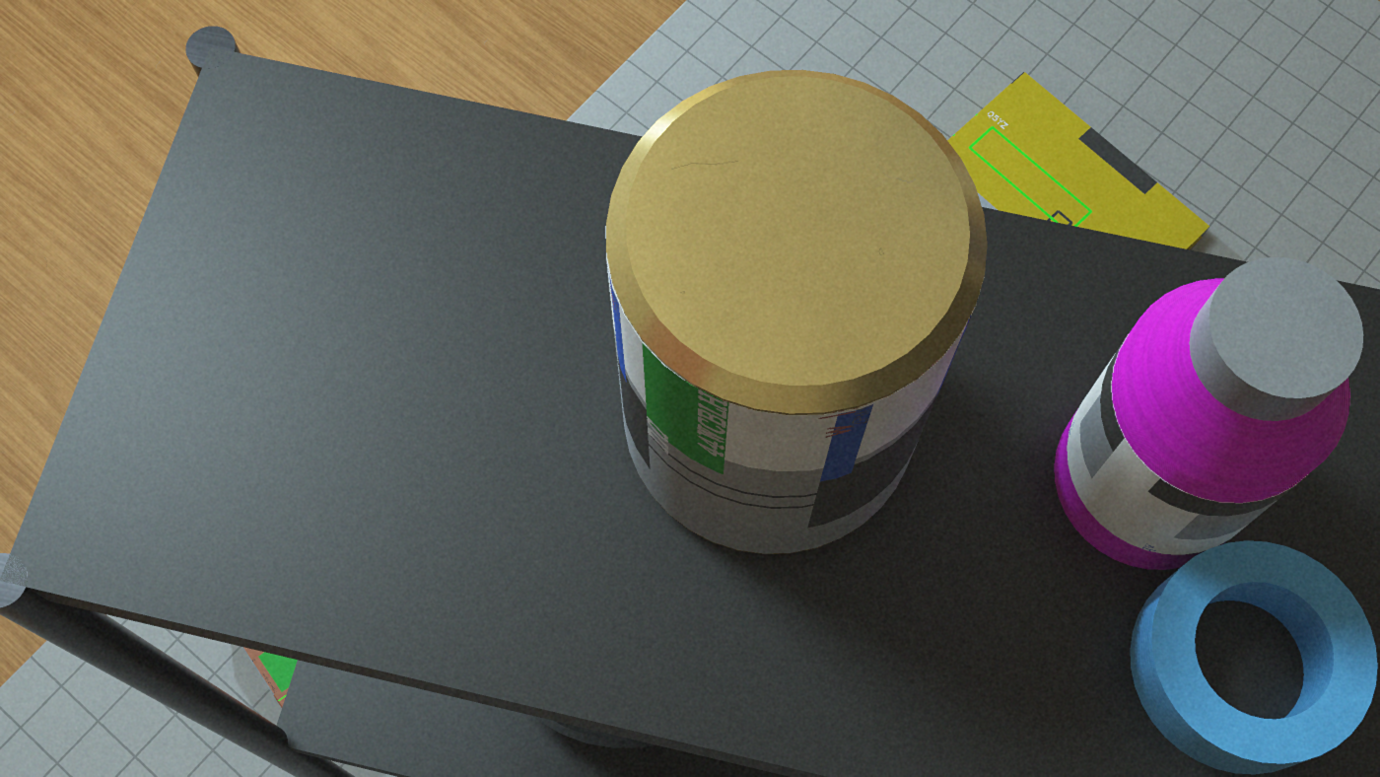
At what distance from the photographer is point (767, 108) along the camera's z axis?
1.029ft

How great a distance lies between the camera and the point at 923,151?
0.310m

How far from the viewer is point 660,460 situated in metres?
0.359

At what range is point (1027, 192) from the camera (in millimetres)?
1047

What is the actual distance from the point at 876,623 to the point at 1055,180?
716 mm

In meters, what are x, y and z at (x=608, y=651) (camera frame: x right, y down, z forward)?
(-0.020, 0.064, 0.386)

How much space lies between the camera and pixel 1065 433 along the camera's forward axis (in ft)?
1.310

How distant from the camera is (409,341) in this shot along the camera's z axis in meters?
0.415

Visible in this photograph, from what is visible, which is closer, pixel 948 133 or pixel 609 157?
pixel 609 157

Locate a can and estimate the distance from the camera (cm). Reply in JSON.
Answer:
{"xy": [787, 302], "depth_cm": 29.9}

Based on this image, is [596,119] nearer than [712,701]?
No

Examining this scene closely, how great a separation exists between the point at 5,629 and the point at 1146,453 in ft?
4.818

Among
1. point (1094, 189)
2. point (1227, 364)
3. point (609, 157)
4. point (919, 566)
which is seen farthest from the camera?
point (1094, 189)

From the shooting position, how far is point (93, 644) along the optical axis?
44.1cm

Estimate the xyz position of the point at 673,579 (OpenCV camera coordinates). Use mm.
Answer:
(-4, 47, 392)

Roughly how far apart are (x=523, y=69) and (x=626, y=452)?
1451 millimetres

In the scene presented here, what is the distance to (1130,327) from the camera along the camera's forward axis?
1.367 ft

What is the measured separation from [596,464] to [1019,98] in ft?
2.443
